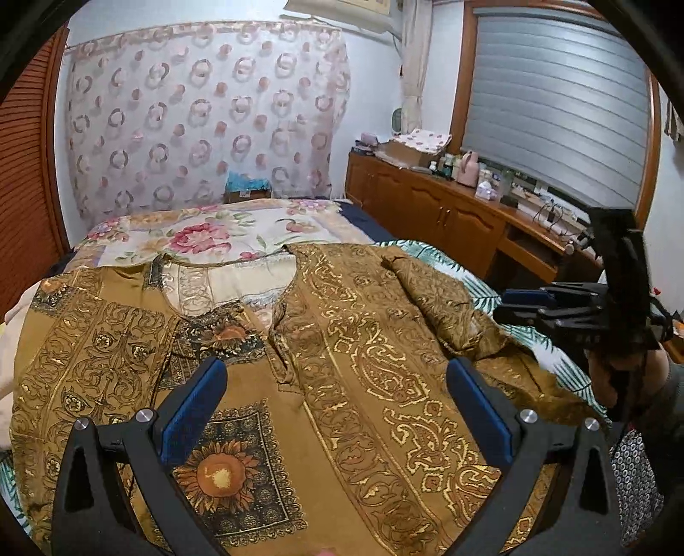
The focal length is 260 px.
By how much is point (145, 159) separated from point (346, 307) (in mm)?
1959

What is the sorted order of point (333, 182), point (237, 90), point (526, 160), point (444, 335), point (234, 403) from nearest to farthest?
point (234, 403)
point (444, 335)
point (526, 160)
point (237, 90)
point (333, 182)

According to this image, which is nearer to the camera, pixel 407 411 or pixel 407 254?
pixel 407 411

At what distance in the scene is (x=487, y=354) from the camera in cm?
24.6

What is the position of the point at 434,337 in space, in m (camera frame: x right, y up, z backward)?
(0.108, -0.054, -0.268)

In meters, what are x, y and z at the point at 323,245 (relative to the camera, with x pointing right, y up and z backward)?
(-0.017, 0.062, -0.383)

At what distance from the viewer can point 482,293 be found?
13.93 inches

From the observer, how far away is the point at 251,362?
20.2 centimetres

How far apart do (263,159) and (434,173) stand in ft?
4.11

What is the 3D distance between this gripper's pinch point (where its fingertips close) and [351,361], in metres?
0.10

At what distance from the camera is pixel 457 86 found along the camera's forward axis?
136.2 cm

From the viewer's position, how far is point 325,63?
1490 millimetres

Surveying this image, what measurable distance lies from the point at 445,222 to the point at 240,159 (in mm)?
1491

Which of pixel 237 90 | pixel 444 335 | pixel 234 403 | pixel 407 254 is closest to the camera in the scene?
pixel 234 403

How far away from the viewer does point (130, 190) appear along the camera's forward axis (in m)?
1.41

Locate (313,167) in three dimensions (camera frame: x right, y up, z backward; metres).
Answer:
(-0.167, 0.970, -1.980)

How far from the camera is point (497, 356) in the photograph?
244 millimetres

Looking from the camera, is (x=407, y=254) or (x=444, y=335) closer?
(x=444, y=335)

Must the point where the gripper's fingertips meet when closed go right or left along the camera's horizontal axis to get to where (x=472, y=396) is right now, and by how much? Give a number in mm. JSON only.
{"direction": "right", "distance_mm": 50}

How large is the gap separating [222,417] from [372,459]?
108 mm

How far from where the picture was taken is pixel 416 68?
58.86 inches

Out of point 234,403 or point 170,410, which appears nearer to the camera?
point 170,410

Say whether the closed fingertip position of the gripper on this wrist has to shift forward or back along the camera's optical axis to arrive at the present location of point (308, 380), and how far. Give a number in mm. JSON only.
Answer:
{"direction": "forward", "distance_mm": 70}

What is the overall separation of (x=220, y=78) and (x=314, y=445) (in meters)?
2.08

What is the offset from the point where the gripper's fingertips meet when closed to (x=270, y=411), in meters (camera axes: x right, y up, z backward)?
(-0.045, -0.053, -0.039)

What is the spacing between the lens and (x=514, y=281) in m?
1.25

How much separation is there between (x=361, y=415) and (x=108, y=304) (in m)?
0.26
